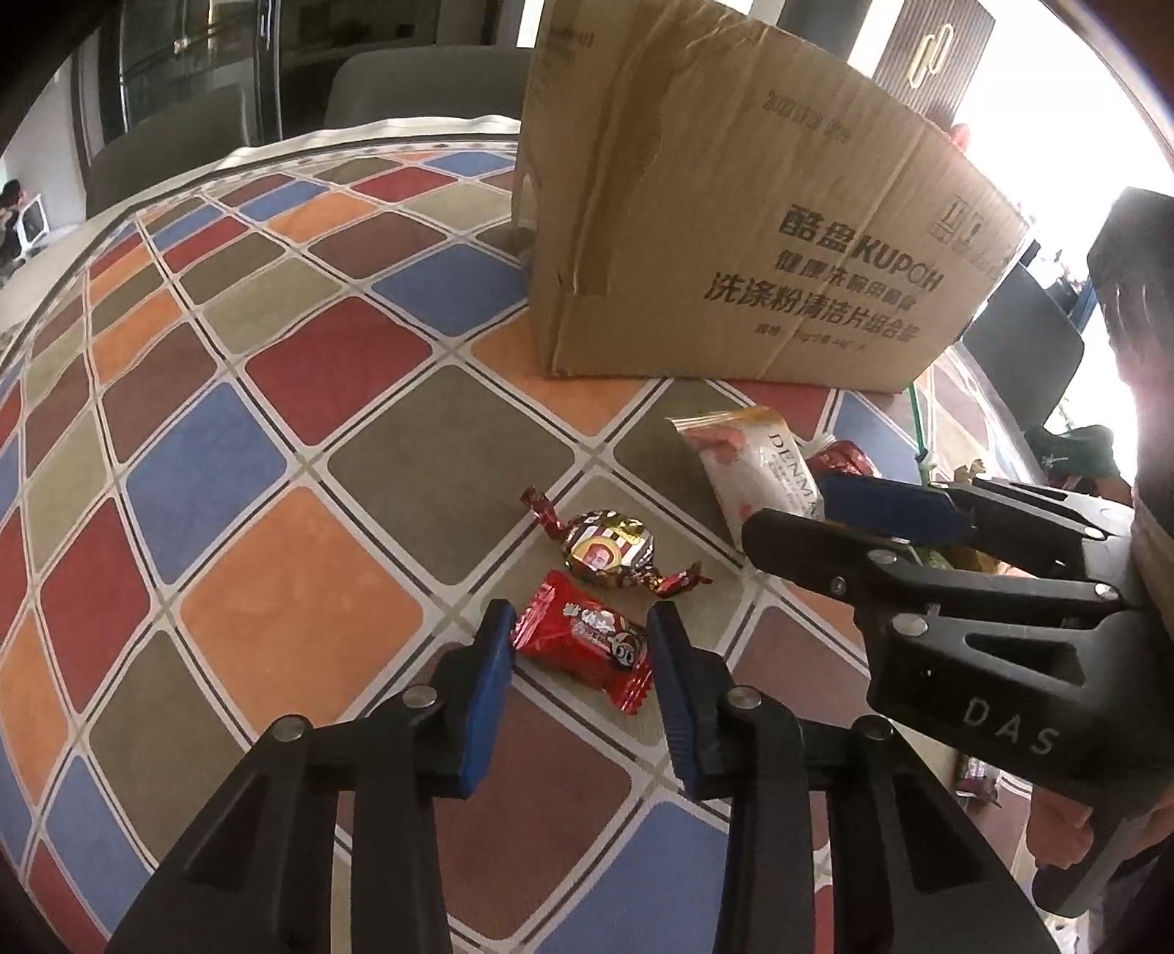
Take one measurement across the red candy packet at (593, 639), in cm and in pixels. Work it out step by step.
Real size ≈ 2.2 cm
Endpoints: (569, 676), (613, 611)
Size in the image = √((613 − 569)² + (676 − 611)²) = 78 px
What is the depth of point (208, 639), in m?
0.10
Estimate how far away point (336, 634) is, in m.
0.11
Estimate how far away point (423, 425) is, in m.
0.16
